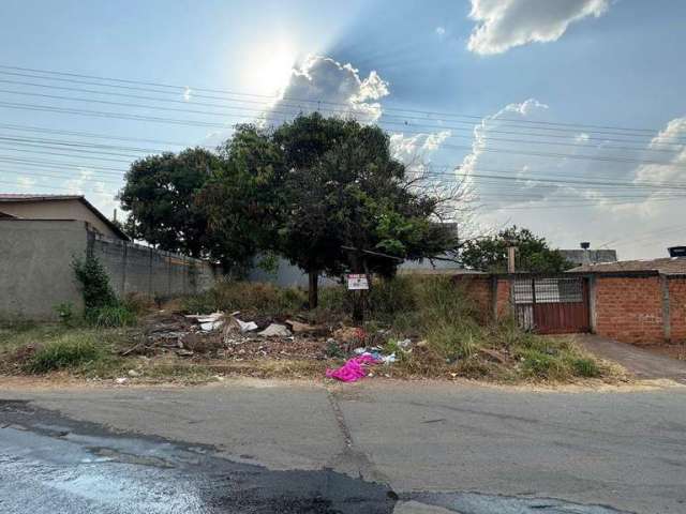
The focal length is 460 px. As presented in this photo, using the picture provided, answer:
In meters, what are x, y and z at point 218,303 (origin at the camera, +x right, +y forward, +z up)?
(-4.47, 16.56, -1.67)

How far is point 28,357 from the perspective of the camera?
8188 millimetres

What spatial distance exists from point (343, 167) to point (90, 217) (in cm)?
1771

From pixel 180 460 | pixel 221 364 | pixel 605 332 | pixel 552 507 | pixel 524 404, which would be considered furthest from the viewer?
pixel 605 332

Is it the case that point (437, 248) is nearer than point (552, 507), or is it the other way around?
point (552, 507)

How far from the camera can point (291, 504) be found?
3.44m

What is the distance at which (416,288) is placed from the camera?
13797 mm

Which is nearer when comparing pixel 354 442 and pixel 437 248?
pixel 354 442

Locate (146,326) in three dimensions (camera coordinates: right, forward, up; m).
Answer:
(-4.98, 11.73, -1.75)

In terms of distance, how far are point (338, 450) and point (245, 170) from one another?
39.7 feet

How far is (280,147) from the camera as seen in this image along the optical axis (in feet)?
51.5

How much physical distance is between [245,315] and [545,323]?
839cm

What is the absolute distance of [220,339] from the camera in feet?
32.4

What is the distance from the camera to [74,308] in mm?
12617

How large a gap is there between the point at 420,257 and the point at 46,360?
9.37 metres

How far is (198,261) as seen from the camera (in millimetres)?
26344

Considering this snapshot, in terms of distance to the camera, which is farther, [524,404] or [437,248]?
[437,248]

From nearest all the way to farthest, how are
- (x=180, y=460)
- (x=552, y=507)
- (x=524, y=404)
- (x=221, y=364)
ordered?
(x=552, y=507), (x=180, y=460), (x=524, y=404), (x=221, y=364)

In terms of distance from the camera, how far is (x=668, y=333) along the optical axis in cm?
1255

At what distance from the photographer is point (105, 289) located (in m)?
13.0

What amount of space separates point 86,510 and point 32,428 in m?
2.42

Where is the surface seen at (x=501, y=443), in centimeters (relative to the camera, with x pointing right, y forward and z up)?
(166, 487, -197)

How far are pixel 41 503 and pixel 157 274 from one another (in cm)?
1626
